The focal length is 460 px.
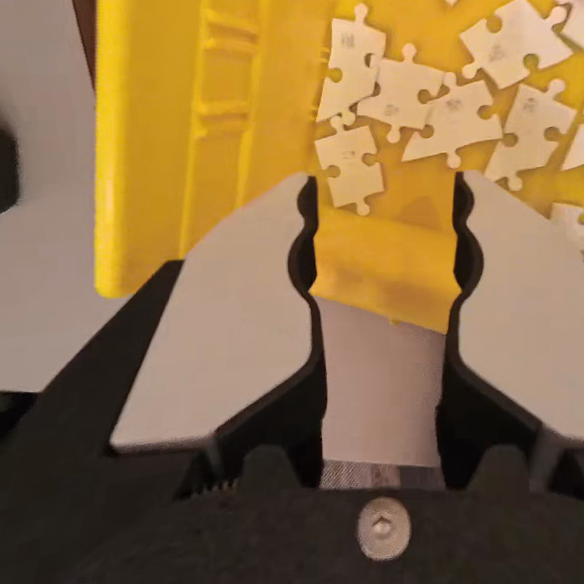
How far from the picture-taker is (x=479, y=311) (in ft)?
0.25

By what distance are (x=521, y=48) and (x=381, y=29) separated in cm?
5.3

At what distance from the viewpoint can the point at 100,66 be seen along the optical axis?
0.326 ft

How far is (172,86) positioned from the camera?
0.369 feet

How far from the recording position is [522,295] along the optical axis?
0.256ft

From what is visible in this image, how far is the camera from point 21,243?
0.978 feet

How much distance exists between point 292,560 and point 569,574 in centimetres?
2.8

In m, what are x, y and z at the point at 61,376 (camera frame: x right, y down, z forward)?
(-0.033, 0.011, 0.082)

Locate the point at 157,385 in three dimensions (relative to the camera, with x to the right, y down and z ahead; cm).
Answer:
(-1.8, 1.3, 7.8)

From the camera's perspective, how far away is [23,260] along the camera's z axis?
30.3 cm

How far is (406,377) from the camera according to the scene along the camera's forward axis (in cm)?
22.2

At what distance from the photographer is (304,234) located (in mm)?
100

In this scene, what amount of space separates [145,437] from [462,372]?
0.148ft

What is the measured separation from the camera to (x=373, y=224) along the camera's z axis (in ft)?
0.61

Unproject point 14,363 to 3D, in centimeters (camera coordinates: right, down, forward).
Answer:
(-16.4, 3.8, 34.1)
